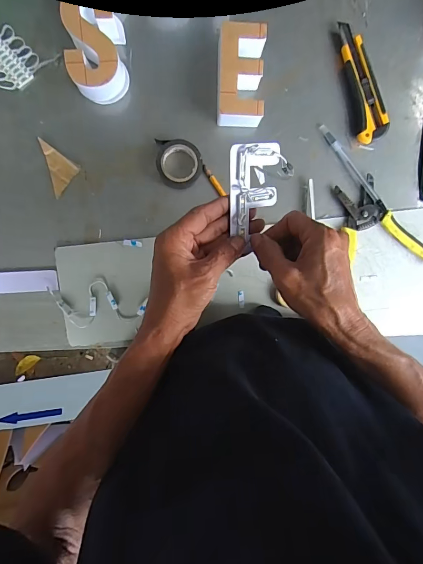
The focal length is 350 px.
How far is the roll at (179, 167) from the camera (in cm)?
47.1
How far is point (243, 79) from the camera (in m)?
0.434
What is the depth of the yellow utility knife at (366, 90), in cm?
47.5
